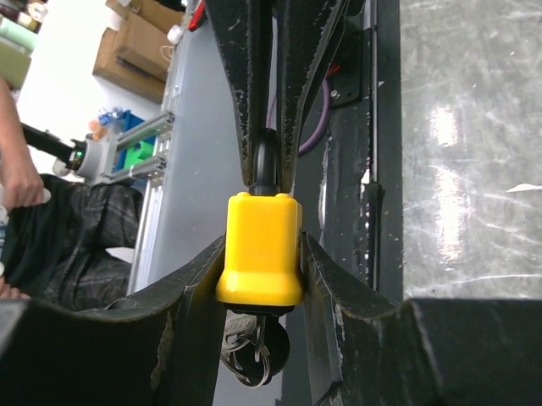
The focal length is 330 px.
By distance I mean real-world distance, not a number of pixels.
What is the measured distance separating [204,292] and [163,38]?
2515 millimetres

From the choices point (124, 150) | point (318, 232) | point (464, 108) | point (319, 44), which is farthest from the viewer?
point (124, 150)

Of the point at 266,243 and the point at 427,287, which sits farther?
the point at 427,287

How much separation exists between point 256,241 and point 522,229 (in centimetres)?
30.4

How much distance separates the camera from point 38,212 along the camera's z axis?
33.67 inches

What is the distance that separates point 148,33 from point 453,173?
7.648 ft

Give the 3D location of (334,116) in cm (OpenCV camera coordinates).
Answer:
(8.2, -12.2, 47.8)

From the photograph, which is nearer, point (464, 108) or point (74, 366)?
point (74, 366)

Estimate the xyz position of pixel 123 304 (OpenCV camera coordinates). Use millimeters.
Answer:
(-33, 22, 71)

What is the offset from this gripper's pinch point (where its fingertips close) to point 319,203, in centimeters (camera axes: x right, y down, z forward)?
(6.3, -1.6, 30.3)

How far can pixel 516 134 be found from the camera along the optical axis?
32.5 cm

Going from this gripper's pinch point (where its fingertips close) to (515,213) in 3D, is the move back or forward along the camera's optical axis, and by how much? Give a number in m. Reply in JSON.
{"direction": "forward", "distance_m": 0.159}

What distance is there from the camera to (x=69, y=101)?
2106mm

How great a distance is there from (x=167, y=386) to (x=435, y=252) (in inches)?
13.17

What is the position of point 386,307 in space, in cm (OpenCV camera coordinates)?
(2.3, 2.2, 6.9)

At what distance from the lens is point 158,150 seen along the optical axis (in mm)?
826

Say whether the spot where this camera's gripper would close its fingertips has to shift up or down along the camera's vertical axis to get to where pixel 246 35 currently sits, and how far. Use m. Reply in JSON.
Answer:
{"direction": "up", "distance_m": 0.067}

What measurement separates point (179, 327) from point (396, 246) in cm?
34.5

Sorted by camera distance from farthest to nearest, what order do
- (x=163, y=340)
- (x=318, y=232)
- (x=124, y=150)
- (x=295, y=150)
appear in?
(x=124, y=150), (x=318, y=232), (x=295, y=150), (x=163, y=340)

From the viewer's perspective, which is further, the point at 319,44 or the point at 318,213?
the point at 318,213

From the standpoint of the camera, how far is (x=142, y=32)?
2127mm

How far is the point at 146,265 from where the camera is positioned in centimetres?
71.7

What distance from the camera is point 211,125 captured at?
0.685m

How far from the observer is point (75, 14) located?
2.137m

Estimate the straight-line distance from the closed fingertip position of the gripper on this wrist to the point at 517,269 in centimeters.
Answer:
27.0

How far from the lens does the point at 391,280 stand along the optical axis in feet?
1.221

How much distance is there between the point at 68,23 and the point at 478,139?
2585 millimetres
